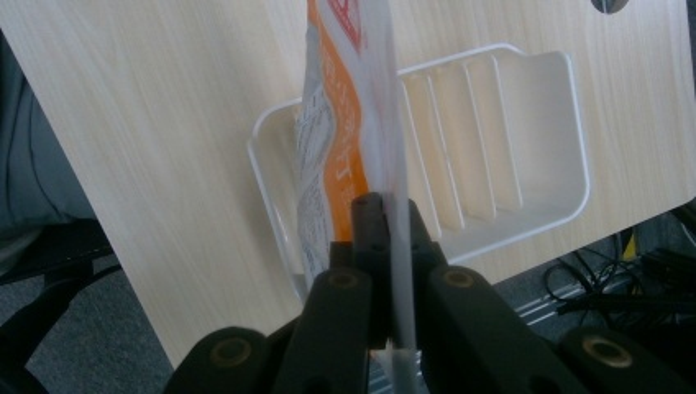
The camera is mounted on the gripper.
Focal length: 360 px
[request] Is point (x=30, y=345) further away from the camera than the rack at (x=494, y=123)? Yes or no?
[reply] yes
